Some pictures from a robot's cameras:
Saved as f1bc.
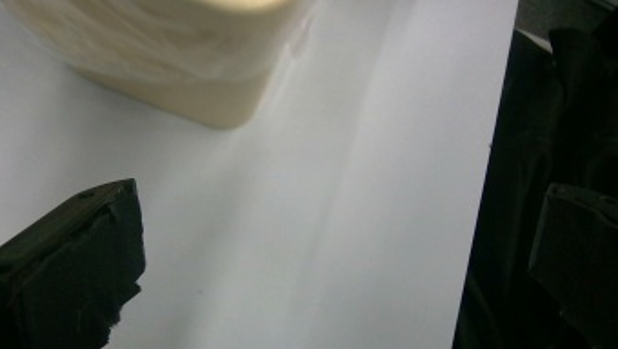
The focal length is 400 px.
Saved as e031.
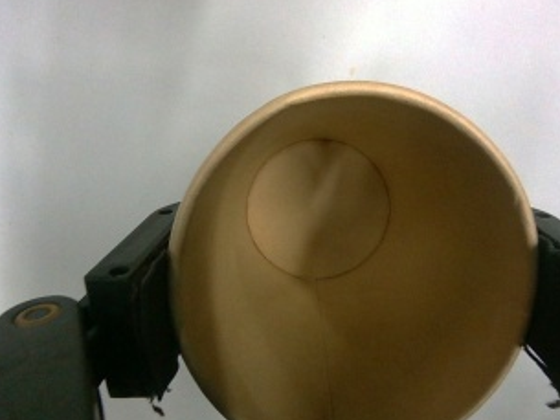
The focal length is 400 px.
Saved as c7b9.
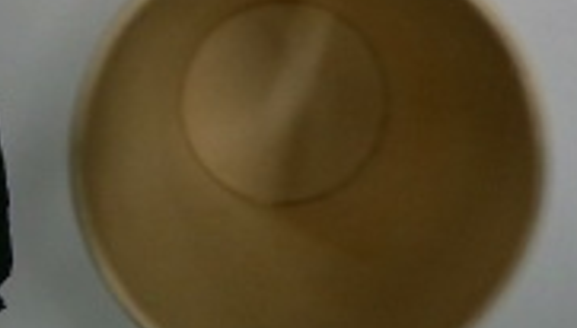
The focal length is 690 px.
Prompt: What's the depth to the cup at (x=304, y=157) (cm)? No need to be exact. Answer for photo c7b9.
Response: 18

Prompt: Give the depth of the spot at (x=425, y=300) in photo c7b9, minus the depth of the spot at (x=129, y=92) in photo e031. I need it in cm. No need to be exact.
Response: -2

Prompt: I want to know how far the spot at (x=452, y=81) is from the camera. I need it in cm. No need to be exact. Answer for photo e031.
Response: 14

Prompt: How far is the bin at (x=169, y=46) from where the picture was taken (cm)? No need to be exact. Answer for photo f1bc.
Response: 17

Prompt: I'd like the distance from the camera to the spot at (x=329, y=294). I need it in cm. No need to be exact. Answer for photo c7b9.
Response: 14

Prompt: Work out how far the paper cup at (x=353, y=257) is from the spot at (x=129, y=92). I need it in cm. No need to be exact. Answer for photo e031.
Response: 10

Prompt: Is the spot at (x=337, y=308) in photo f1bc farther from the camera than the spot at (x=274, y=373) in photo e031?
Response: yes

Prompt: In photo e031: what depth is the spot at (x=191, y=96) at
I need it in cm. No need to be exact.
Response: 15

